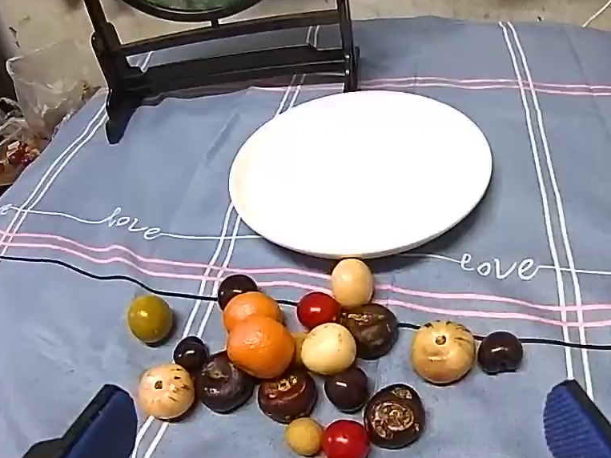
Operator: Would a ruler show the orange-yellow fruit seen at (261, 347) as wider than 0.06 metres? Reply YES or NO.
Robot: NO.
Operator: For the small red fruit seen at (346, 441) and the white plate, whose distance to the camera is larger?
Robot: Of the small red fruit seen at (346, 441) and the white plate, the one sitting further away is the white plate.
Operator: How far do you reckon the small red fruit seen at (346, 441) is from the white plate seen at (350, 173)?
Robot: The direct distance between the small red fruit seen at (346, 441) and the white plate seen at (350, 173) works out to 0.29 metres.
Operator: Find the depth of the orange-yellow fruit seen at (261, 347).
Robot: The depth of the orange-yellow fruit seen at (261, 347) is 0.32 metres.
